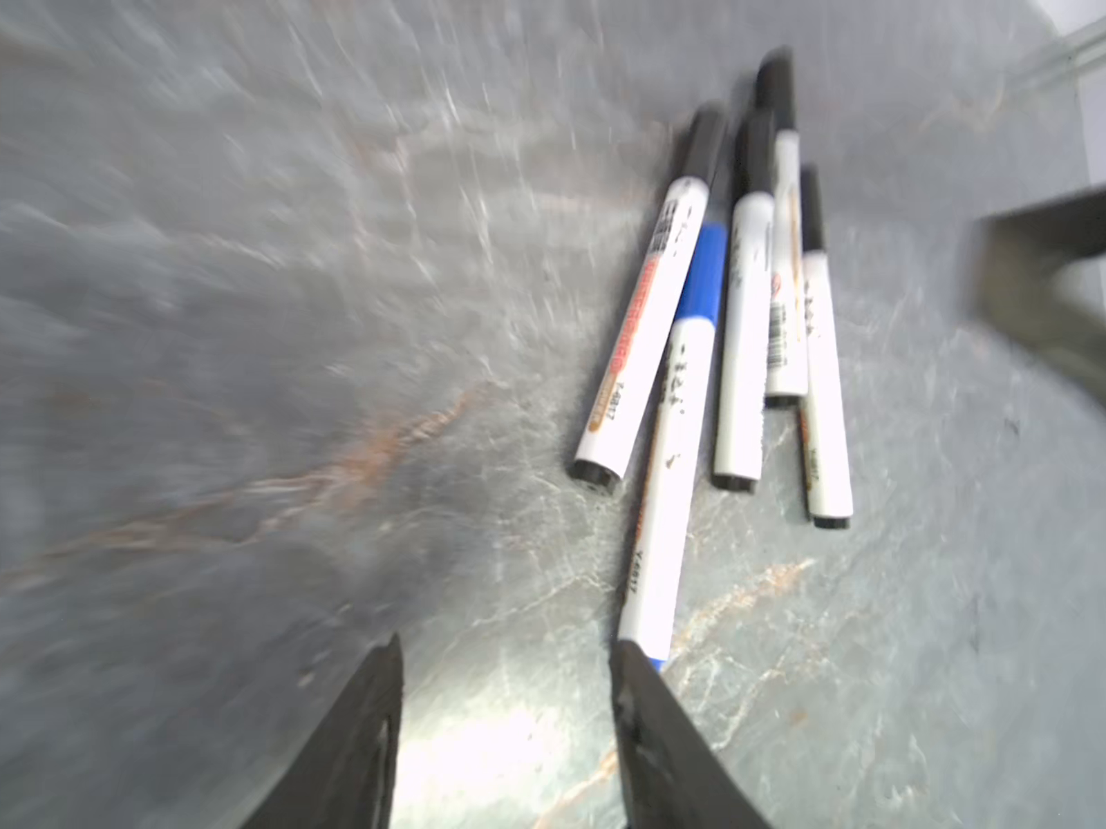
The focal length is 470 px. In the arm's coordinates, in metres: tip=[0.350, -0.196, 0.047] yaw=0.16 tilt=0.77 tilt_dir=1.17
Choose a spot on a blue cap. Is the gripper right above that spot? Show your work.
Blue cap: at (704, 270)
Where the gripper would land: (444, 641)
Offset right in the image ≈ 0.088 m
Offset up in the image ≈ 0.103 m
Image right, in the arm's axes = (cos(yaw), sin(yaw)) = (cos(0.16), sin(0.16)) = (0.987, 0.159)
Image up, in the arm's axes = (-sin(yaw), cos(yaw)) = (-0.159, 0.987)
Move = offset right * image right + offset up * image up = 0.088 * (0.987, 0.159) + 0.103 * (-0.159, 0.987) = (0.070, 0.116) m
New position = tip + move = (0.350, -0.196) + (0.070, 0.116) = (0.420, -0.080) m
Distance to move = sqrt(0.070^2 + 0.116^2) = 0.135 m
Lined up (within 0.02 m)? 0.135 >= 0.02, so no
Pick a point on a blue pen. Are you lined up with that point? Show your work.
Blue pen: at (664, 488)
Where the gripper would land: (444, 641)
Offset right in the image ≈ 0.069 m
Offset up in the image ≈ 0.036 m
Image right, in the arm's axes = (cos(yaw), sin(yaw)) = (cos(0.16), sin(0.16)) = (0.987, 0.159)
Image up, in the arm's axes = (-sin(yaw), cos(yaw)) = (-0.159, 0.987)
Move = offset right * image right + offset up * image up = 0.069 * (0.987, 0.159) + 0.036 * (-0.159, 0.987) = (0.062, 0.047) m
New position = tip + move = (0.350, -0.196) + (0.062, 0.047) = (0.412, -0.149) m
Distance to move = sqrt(0.062^2 + 0.047^2) = 0.078 m
Lined up (within 0.02 m)? 0.078 >= 0.02, so no
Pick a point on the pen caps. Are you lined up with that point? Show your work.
Pen caps: at (706, 144)
Where the gripper would land: (444, 641)
Offset right in the image ≈ 0.091 m
Offset up in the image ≈ 0.148 m
Image right, in the arm's axes = (cos(yaw), sin(yaw)) = (cos(0.16), sin(0.16)) = (0.987, 0.159)
Image up, in the arm's axes = (-sin(yaw), cos(yaw)) = (-0.159, 0.987)
Move = offset right * image right + offset up * image up = 0.091 * (0.987, 0.159) + 0.148 * (-0.159, 0.987) = (0.066, 0.161) m
New position = tip + move = (0.350, -0.196) + (0.066, 0.161) = (0.416, -0.035) m
Distance to move = sqrt(0.066^2 + 0.161^2) = 0.174 m
Lined up (within 0.02 m)? 0.174 >= 0.02, so no
